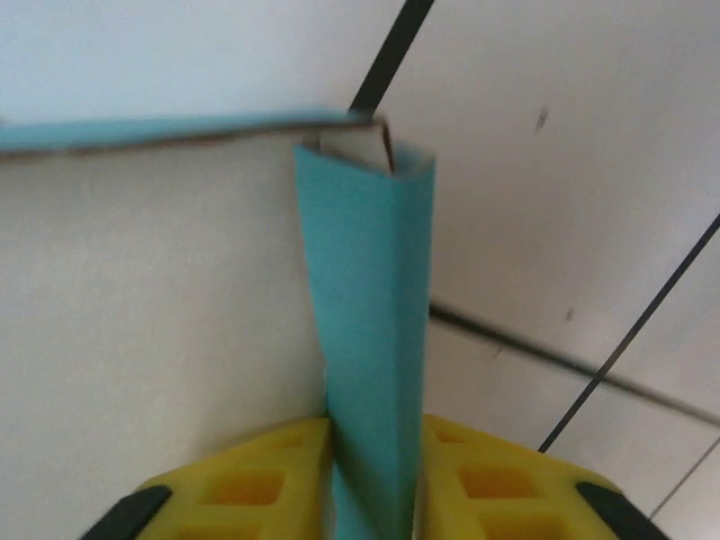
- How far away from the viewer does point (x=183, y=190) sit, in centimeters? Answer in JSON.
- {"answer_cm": 6.5}
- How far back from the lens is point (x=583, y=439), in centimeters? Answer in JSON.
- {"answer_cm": 13.9}
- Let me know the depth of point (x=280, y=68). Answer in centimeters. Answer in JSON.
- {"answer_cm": 6.2}
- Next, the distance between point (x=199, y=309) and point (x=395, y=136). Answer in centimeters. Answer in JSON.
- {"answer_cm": 4.3}
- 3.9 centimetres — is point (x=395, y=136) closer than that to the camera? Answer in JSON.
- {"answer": false}
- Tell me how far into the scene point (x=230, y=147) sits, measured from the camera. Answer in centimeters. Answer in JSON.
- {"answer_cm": 6.4}
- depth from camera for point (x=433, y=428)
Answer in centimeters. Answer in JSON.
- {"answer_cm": 8.1}
